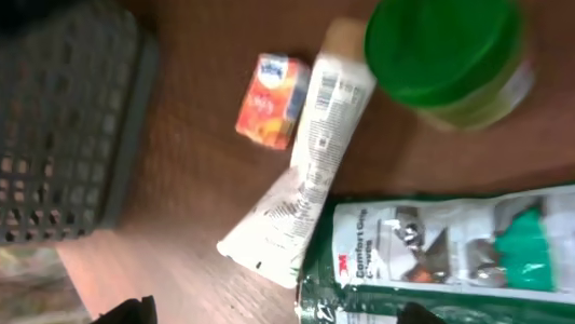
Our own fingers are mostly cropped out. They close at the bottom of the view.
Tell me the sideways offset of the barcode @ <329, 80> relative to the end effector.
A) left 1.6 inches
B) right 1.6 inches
B) right 1.6 inches
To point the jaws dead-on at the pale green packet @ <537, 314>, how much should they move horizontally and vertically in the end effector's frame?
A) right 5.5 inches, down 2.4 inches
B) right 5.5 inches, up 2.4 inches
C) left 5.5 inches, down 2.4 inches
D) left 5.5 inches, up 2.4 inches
A) right 5.5 inches, down 2.4 inches
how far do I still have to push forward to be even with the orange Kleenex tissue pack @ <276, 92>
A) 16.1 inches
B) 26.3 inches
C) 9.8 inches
C) 9.8 inches
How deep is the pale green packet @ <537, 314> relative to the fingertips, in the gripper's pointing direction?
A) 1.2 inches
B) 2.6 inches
B) 2.6 inches
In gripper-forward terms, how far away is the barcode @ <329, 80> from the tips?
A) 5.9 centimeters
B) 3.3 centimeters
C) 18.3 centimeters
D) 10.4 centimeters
C) 18.3 centimeters
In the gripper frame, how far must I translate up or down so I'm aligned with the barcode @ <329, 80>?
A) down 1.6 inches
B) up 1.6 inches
B) up 1.6 inches
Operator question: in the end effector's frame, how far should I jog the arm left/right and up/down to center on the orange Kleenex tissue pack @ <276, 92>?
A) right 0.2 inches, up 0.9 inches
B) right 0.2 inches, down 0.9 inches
A) right 0.2 inches, up 0.9 inches
